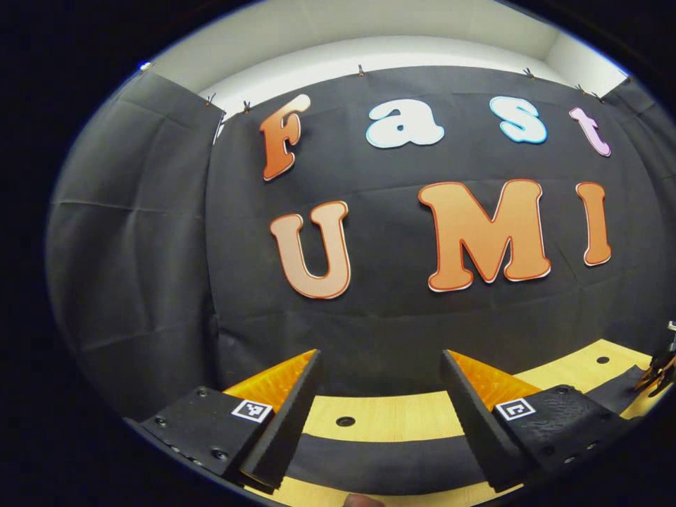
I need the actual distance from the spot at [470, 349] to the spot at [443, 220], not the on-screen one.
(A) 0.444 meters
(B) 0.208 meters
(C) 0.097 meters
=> A
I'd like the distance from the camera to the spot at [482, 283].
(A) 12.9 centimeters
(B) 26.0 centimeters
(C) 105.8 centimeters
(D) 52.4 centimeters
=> D
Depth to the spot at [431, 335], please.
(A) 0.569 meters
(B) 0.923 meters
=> A
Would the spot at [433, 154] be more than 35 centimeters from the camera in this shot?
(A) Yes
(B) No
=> A
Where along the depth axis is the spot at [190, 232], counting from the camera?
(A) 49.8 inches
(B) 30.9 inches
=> B
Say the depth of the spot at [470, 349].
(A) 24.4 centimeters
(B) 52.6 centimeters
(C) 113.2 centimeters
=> B
